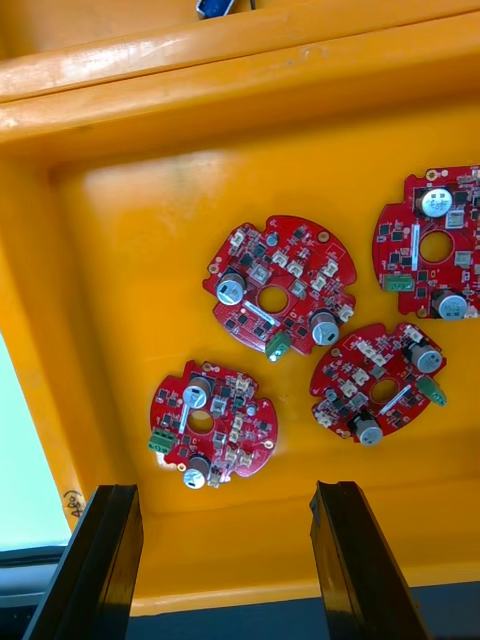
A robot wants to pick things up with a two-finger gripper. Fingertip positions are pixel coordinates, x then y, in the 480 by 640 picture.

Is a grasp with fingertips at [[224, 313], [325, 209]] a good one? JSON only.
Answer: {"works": true}

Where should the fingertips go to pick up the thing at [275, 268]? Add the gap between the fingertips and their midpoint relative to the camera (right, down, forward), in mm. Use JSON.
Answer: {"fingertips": [[209, 297], [337, 226]], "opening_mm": 90, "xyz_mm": [26, -30, 244]}

